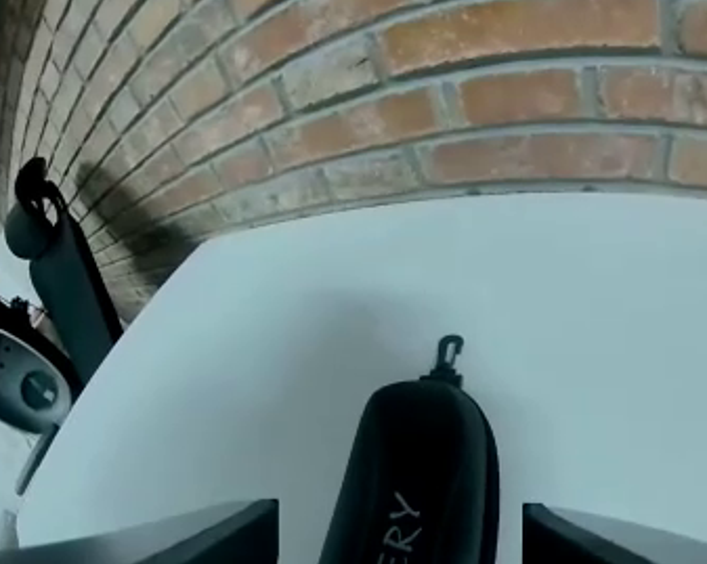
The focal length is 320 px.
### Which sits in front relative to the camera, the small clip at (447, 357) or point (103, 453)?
The small clip at (447, 357)

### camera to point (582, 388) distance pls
15.2 cm

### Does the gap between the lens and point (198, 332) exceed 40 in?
No

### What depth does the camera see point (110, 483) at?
26.4 cm

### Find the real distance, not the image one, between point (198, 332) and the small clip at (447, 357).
31.4 cm

